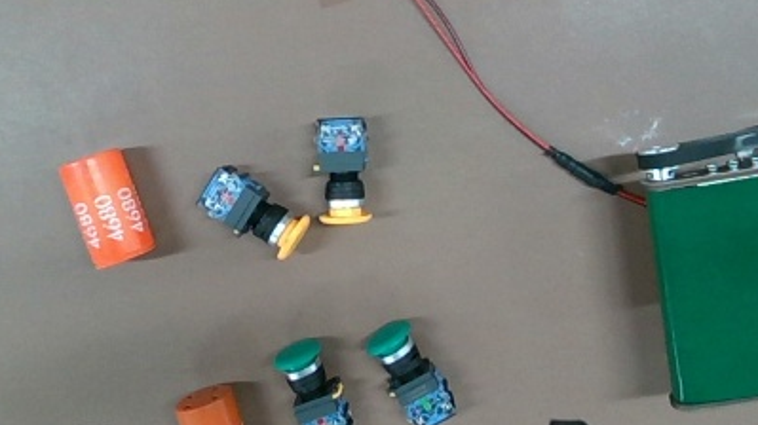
### Along the camera's left-right direction, which way would the orange cylinder near (99, 184) have to move to get farther from the green button near (303, 353): left or right?
left

### Pushing the green button near (303, 353) in a straight line until it touches the orange cylinder near (99, 184): which way does the green button near (303, 353) travel in the camera's view, right or left?
left

